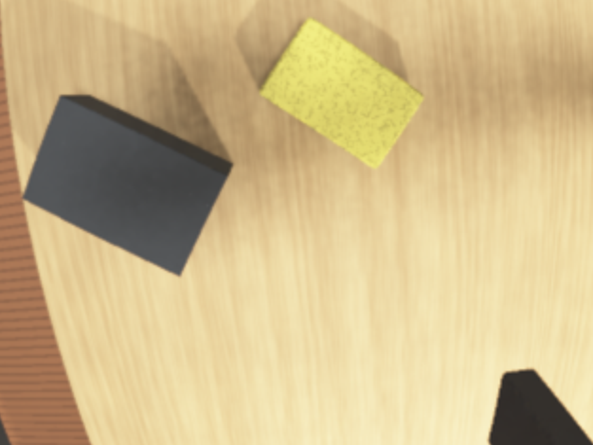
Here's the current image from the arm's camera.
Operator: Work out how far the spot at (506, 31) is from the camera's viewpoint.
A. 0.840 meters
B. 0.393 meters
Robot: B
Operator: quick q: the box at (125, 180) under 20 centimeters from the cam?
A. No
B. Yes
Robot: A
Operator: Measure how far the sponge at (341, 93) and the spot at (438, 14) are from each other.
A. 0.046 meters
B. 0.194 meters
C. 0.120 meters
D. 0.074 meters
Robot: C
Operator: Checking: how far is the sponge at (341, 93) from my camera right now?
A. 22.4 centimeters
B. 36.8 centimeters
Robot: B
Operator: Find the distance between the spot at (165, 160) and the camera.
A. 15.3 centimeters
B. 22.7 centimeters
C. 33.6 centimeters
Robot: C
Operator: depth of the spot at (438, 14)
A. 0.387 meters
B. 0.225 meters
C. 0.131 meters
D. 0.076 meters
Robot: A
